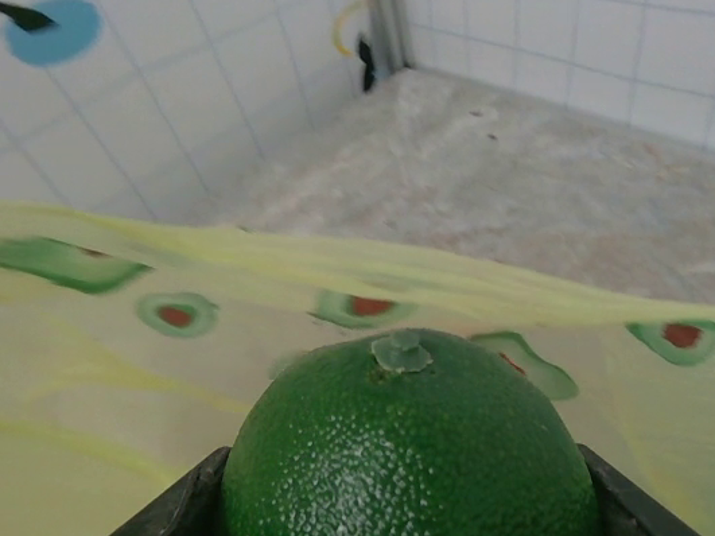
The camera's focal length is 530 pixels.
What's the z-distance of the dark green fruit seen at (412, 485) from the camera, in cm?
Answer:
About 6.7 cm.
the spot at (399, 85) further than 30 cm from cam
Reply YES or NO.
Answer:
YES.
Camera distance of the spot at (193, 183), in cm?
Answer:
About 65.3 cm.
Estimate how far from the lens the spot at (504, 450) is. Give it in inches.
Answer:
About 2.8 in.
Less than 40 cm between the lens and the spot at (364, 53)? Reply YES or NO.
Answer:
NO.
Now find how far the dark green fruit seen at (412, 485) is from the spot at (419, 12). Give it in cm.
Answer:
About 72.0 cm.
